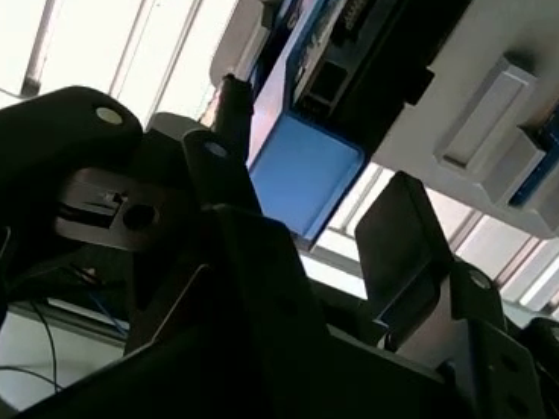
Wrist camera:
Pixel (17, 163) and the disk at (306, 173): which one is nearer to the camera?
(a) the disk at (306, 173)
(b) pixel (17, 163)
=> (b) pixel (17, 163)
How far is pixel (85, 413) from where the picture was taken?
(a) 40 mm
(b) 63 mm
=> (b) 63 mm
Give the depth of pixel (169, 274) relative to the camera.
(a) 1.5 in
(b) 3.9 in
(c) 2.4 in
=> (b) 3.9 in
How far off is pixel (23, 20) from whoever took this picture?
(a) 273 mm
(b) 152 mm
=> (a) 273 mm
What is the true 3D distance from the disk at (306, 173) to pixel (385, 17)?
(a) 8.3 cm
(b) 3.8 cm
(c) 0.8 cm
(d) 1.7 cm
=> (b) 3.8 cm
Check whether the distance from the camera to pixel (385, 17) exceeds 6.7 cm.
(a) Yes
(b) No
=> (a) Yes
